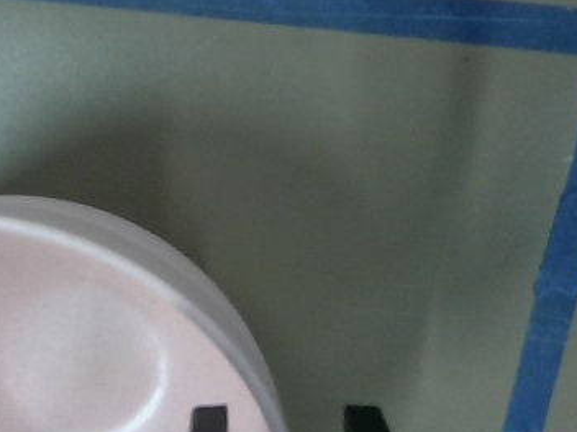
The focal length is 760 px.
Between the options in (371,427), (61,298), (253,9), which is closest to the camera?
(371,427)

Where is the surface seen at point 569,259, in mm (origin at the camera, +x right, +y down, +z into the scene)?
(66, 10, 186)

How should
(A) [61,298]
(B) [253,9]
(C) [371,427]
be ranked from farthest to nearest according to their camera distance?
(A) [61,298]
(B) [253,9]
(C) [371,427]

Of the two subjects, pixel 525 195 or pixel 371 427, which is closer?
pixel 371 427

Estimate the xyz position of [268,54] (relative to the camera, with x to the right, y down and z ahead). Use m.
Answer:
(-0.005, -0.037, 0.171)

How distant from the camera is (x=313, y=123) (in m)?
0.177

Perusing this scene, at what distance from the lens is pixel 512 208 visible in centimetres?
18.2

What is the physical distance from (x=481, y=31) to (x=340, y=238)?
0.057 m

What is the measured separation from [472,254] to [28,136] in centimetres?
11.1

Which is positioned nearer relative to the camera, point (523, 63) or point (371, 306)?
point (523, 63)

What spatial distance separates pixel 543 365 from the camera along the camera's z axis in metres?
0.196

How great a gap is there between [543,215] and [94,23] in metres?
0.113

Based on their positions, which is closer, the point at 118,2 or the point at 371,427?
the point at 371,427

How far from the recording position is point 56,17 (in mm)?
169

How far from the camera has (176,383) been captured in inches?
7.72

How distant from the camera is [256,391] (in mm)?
139

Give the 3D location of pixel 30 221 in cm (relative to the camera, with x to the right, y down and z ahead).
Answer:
(-4.8, 0.1, 13.7)

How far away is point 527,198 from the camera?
0.181m

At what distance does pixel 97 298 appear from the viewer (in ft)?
0.623

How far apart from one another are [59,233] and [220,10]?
0.065 meters

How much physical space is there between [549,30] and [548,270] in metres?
0.057

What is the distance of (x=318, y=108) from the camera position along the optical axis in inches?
6.90

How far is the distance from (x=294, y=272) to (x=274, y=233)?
11 millimetres
